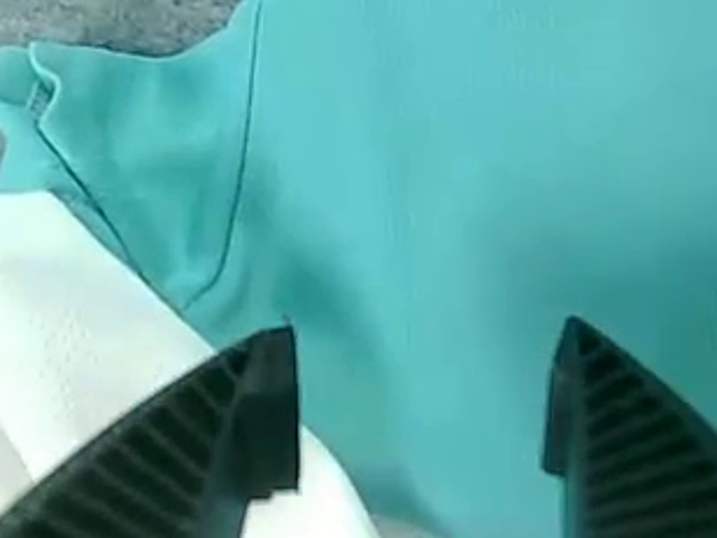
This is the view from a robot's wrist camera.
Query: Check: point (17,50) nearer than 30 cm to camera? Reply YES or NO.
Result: YES
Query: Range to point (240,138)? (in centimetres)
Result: 19.1 cm
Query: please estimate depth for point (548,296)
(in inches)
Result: 6.8 in
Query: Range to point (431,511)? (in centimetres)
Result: 18.3 cm
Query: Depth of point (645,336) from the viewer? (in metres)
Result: 0.172 m
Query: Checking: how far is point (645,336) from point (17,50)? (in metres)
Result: 0.150 m
